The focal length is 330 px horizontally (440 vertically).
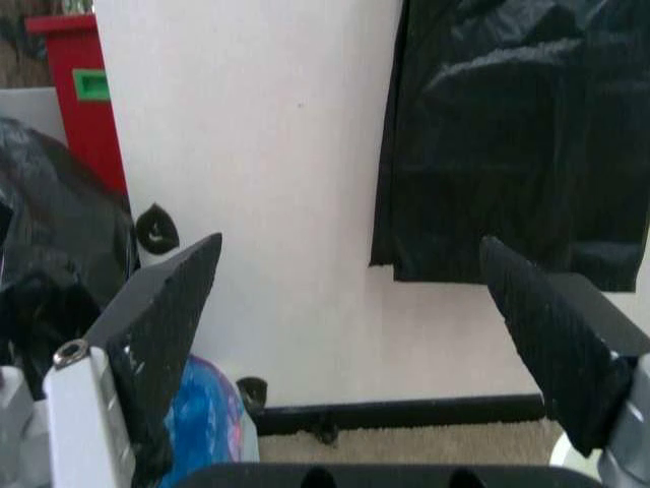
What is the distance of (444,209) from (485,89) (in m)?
0.13

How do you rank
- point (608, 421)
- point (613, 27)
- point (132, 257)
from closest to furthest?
point (608, 421)
point (613, 27)
point (132, 257)

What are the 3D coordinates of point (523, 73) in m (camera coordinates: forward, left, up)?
(0.413, -0.254, 0.164)

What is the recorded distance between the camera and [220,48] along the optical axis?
0.46 metres

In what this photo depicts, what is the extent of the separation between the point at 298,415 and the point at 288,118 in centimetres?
44.2

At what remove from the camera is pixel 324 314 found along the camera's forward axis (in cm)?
60.9

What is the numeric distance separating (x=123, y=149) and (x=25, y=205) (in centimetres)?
19.0

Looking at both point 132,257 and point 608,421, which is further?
point 132,257

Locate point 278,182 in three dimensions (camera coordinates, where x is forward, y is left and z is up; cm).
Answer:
(52.8, 7.2, 7.7)

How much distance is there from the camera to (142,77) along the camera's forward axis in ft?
1.54

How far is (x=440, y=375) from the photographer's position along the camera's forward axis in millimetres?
671

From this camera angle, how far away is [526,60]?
1.346 feet

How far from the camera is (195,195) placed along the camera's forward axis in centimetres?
52.6

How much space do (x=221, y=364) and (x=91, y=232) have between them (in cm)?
29.8

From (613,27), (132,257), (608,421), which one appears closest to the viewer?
(608,421)

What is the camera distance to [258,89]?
48.3 cm

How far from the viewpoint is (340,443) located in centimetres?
67.1

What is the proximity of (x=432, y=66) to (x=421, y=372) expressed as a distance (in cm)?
44.2

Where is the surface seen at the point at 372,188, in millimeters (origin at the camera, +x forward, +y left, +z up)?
(540, -80, 71)

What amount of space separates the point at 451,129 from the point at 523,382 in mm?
483

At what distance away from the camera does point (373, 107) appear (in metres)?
0.50

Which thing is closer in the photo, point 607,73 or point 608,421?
point 608,421

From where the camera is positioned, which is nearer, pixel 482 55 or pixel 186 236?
pixel 482 55
